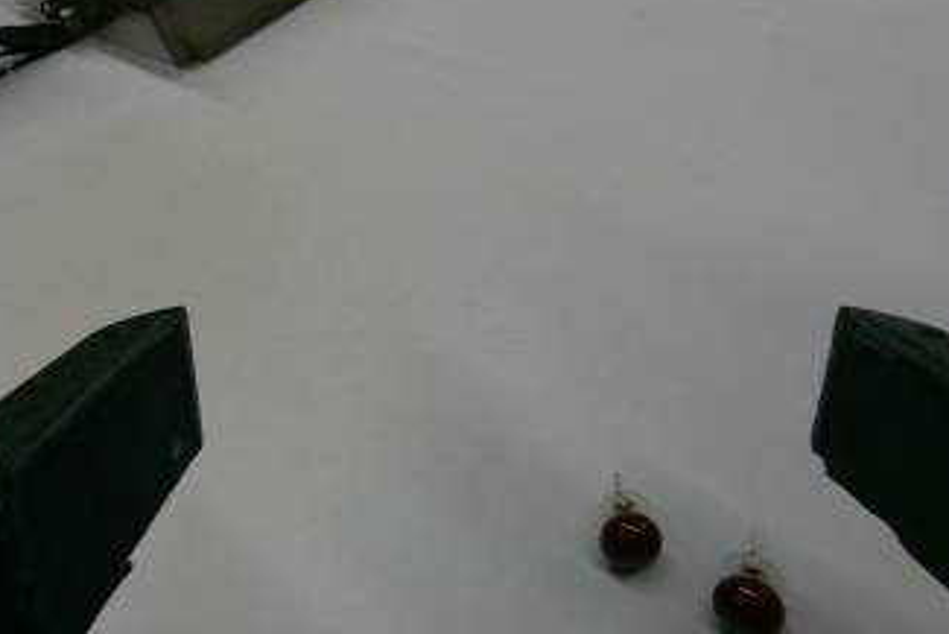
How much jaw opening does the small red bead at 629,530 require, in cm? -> 1 centimetre
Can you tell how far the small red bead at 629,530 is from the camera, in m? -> 0.12 metres
